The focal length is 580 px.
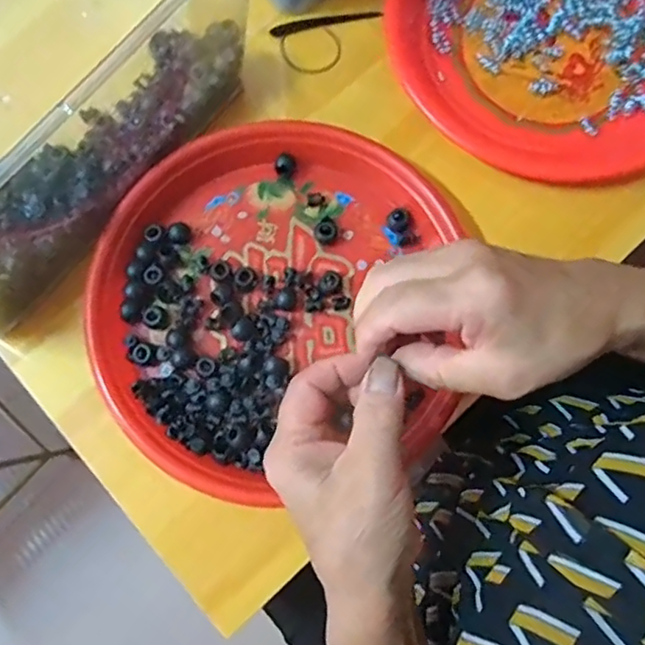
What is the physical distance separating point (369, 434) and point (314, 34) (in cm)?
30.8

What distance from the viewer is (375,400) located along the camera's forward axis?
267 mm

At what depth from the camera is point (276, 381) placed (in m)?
0.363

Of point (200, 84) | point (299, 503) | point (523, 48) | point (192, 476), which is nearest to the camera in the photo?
point (299, 503)

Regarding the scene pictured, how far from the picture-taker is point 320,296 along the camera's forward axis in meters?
0.375

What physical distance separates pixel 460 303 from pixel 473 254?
2.8 cm

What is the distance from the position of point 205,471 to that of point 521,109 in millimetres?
326

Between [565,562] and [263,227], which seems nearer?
[565,562]

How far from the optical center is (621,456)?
10.05 inches

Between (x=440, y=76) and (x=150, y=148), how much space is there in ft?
0.690

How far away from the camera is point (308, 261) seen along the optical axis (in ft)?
1.272

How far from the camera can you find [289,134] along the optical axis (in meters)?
0.386

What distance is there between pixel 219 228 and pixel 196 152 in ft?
0.170

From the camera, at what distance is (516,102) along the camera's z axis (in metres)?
0.416

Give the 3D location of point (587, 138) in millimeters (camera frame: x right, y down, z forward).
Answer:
(182, -127, 409)

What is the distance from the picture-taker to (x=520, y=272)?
0.247 m

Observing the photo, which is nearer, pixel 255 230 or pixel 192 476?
pixel 192 476

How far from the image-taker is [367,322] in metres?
0.263

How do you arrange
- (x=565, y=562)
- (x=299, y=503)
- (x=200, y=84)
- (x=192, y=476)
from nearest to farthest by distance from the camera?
(x=565, y=562), (x=299, y=503), (x=192, y=476), (x=200, y=84)

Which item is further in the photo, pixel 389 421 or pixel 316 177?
pixel 316 177

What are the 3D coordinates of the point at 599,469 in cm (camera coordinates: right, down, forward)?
(12.0, 6.4, 25.9)

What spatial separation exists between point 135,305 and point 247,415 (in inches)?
4.01

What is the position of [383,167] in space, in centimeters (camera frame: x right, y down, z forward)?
(3.9, -10.1, 38.1)
